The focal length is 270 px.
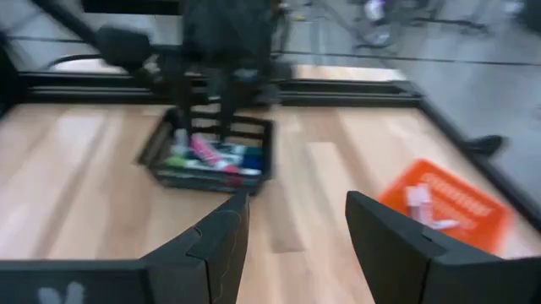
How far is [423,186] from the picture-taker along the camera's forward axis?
36.7 cm

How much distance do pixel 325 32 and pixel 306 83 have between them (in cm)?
327.6

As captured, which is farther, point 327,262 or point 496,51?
point 496,51

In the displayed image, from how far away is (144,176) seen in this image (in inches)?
13.94

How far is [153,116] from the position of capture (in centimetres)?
44.6

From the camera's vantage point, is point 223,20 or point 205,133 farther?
point 205,133

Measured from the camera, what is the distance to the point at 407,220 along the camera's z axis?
78 millimetres

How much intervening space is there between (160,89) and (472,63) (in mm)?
3992

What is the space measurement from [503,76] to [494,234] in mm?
3802

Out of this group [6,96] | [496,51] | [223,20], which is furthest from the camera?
[496,51]

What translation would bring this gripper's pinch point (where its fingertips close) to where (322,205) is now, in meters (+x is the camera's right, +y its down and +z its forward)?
(0.055, 0.048, 0.245)

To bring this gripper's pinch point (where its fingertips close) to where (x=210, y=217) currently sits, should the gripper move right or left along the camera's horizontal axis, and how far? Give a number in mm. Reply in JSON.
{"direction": "left", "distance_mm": 29}

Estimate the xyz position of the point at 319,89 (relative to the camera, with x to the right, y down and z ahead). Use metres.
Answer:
(0.095, -0.130, 0.551)

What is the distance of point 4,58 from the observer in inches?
15.31

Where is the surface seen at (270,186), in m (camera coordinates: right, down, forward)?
(-0.003, 0.043, 0.368)

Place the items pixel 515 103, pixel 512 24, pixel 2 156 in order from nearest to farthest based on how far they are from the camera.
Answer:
pixel 2 156
pixel 515 103
pixel 512 24

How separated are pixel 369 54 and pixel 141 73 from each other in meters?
3.126

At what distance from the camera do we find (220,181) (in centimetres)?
32.6

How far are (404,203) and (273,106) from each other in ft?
0.899

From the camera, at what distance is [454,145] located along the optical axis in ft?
1.583

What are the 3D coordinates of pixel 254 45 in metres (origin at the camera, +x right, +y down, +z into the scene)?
(-0.015, -0.095, 0.238)

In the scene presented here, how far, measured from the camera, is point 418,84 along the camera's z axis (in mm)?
2700

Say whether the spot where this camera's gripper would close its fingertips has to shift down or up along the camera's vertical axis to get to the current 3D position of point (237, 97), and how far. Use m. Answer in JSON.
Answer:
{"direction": "up", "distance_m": 0.076}

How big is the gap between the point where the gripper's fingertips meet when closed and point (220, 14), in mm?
186

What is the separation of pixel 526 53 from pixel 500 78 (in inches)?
52.18

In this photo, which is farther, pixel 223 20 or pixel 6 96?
pixel 6 96

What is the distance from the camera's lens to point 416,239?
0.066 meters
